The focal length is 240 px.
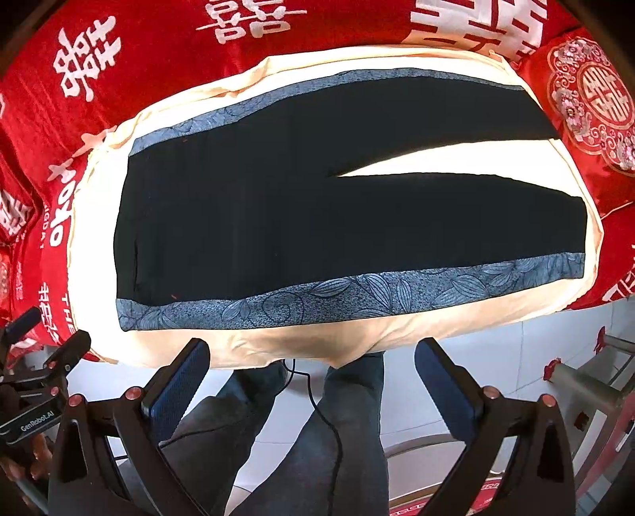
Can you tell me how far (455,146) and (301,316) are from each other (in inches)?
11.77

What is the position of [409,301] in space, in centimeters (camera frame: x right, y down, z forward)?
(10.7, 3.6, 25.7)

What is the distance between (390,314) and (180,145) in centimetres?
38.5

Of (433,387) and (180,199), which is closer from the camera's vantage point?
(433,387)

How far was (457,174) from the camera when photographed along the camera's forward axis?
0.25m

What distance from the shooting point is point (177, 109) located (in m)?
0.34

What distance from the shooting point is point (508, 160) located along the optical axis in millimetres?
255

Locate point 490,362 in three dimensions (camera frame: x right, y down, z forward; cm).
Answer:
(64.9, 34.4, 67.5)

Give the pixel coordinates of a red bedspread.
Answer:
[118, 52]

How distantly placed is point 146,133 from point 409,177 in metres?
0.47

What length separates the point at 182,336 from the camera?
0.31 meters

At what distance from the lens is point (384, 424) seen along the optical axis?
0.74m

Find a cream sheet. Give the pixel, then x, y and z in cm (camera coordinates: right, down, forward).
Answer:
[318,337], at (0.7, 8.6, 29.8)

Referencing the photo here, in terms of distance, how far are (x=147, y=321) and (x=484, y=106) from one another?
59.4 centimetres

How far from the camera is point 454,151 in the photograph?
0.26m

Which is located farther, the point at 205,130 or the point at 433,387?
the point at 205,130

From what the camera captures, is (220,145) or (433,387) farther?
(220,145)

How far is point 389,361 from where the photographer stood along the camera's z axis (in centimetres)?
74.1

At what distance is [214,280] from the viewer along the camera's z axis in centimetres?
27.5
